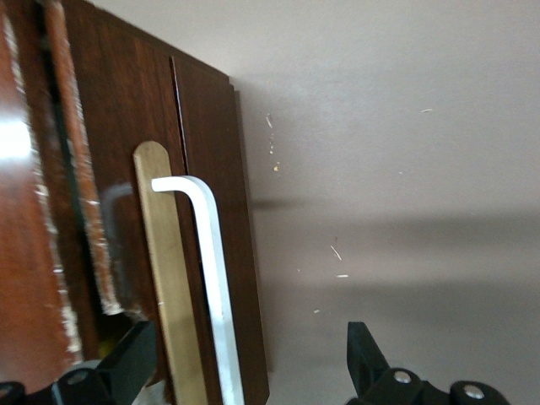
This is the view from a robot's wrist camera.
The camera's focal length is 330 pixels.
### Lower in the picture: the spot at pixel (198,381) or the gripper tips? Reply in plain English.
The spot at pixel (198,381) is lower in the picture.

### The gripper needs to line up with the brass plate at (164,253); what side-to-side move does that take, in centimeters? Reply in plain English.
Lining my fingers up with the brass plate at (164,253) takes a sideways move of 5.0 centimeters to the left.

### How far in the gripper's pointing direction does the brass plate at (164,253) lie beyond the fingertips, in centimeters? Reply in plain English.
Along the tool axis, the brass plate at (164,253) sits beyond the tool tip by 2.1 centimeters.

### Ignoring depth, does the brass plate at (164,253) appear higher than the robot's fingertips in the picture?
Yes.

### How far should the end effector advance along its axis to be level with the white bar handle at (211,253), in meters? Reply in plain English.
The along-axis distance from the fingertips to the white bar handle at (211,253) works out to 0.014 meters.

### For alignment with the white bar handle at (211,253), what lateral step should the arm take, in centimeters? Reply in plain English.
The side offset from the fingertips to the white bar handle at (211,253) works out to 2.2 centimeters to the left.

